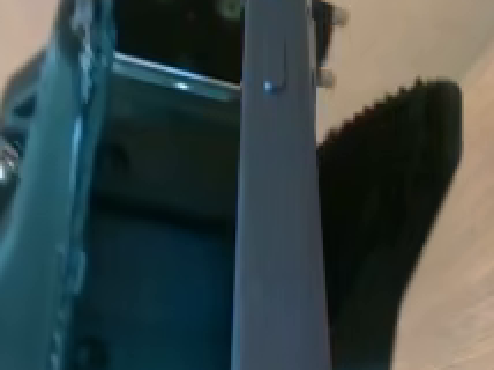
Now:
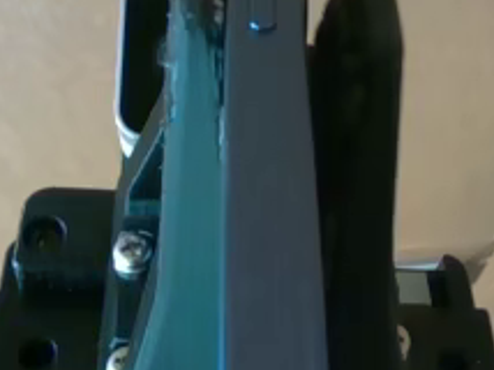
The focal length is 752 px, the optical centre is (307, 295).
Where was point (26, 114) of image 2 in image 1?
out of view
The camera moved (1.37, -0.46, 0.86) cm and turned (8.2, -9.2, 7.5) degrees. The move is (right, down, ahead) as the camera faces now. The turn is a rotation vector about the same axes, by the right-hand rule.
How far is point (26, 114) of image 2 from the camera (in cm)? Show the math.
In image 1: out of view, so can't triangulate
Depth ≈ 55.1 cm
